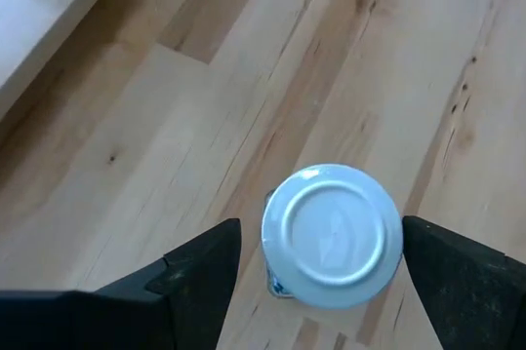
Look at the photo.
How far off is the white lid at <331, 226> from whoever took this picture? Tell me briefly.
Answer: Maybe 0.098 m.
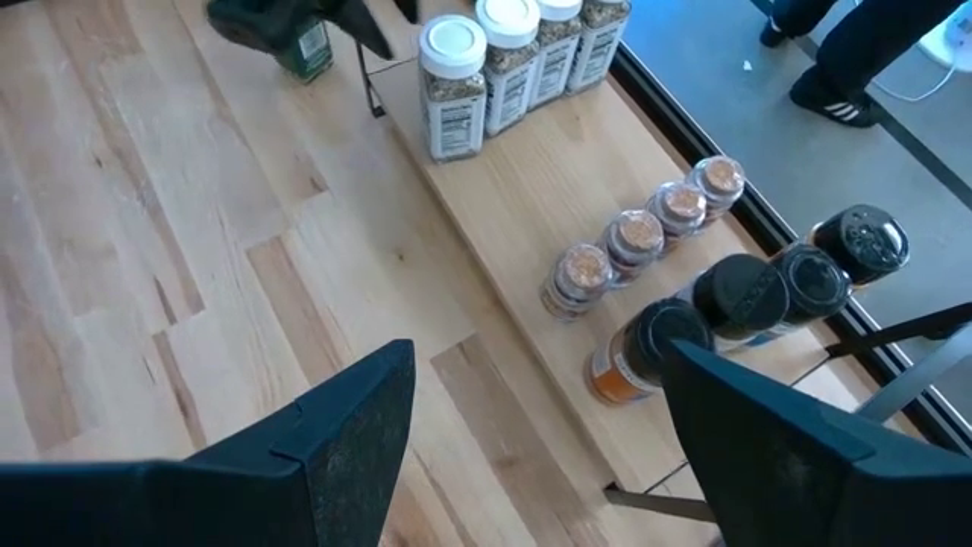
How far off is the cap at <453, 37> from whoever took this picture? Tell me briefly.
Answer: Maybe 0.326 m.
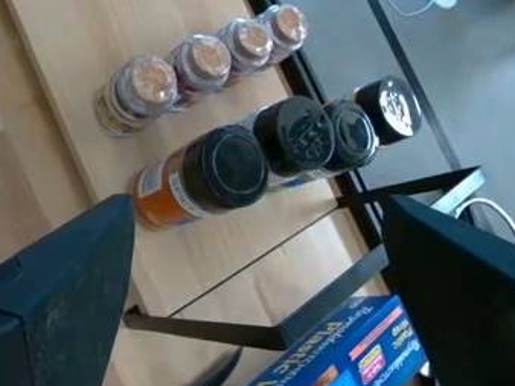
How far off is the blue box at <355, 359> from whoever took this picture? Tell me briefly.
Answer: Maybe 0.376 m.
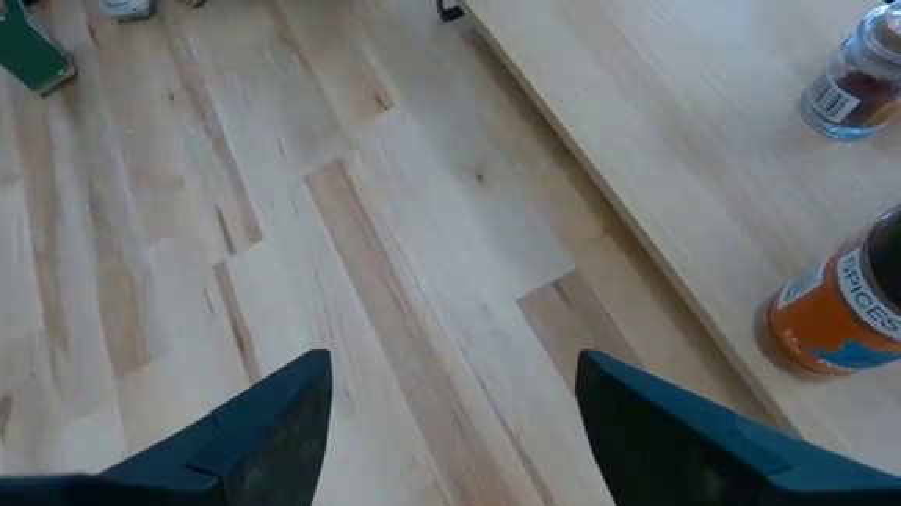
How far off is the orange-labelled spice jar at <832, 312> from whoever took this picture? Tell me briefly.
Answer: Maybe 0.187 m.
